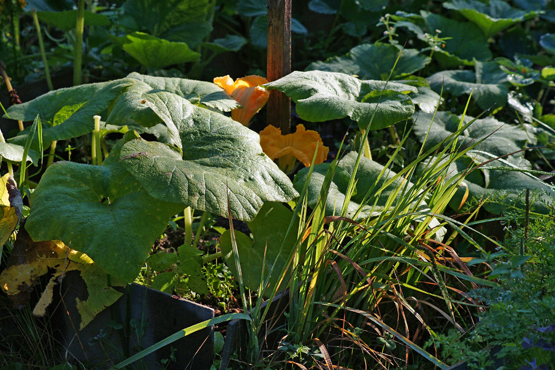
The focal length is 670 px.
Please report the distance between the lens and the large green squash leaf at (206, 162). 109.4 cm
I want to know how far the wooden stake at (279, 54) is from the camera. 139.3 cm
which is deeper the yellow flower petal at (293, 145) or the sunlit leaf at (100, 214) The yellow flower petal
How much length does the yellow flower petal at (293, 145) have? 13.5 cm
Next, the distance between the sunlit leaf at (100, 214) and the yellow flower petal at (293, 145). 44.1 cm
